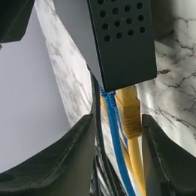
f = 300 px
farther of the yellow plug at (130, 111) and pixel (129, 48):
The yellow plug at (130, 111)
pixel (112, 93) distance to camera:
0.171 m
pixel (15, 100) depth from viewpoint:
0.716 m
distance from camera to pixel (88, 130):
0.124 m
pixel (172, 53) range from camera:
0.141 m
